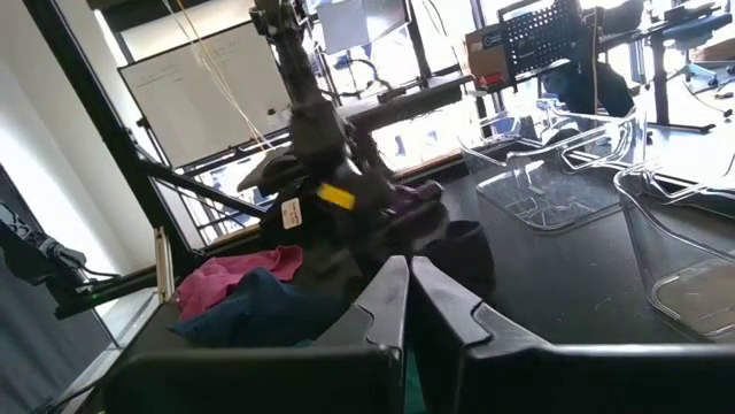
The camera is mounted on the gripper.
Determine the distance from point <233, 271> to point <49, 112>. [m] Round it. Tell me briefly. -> As the crow flies, point <233, 271> to point <49, 112> is 3.00 meters.
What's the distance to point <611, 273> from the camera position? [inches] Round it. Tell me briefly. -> Point <611, 273> appears at a camera distance of 14 inches.
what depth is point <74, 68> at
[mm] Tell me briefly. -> Measured from the camera, point <74, 68> is 583 millimeters away.
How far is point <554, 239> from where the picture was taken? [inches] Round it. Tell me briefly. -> Point <554, 239> has a depth from the camera of 17 inches.
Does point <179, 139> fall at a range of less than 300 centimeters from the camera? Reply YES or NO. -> YES
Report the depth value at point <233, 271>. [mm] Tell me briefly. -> Along the camera's viewing axis, point <233, 271> is 592 millimeters out.
